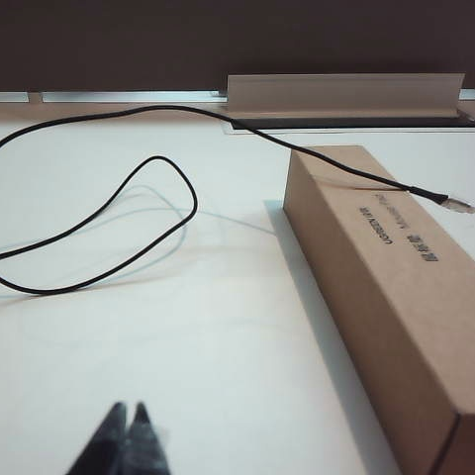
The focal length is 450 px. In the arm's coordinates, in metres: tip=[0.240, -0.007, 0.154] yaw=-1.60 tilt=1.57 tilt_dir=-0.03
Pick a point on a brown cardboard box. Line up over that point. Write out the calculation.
Brown cardboard box: at (401, 287)
Going straight down, the gripper lands: below the image
Gap right in the image ≈ 0.130 m
Gap up in the image ≈ 0.138 m
Image right, in the arm's axes = (cos(yaw), sin(yaw)) = (cos(-1.60), sin(-1.60)) = (-0.029, -1.000)
Image up, in the arm's axes = (-sin(yaw), cos(yaw)) = (1.000, -0.029)
Move = gap right × image right + gap up × image up = 0.130 × (-0.029, -1.000) + 0.138 × (1.000, -0.029) = (0.134, -0.134) m
Target = tip + move = (0.240, -0.007) + (0.134, -0.134) = (0.374, -0.141) m
Length of the move = √(0.134² + (-0.134)²) = 0.190 m
Already lined up (within 0.02 m)? 0.190 ≥ 0.02, so no
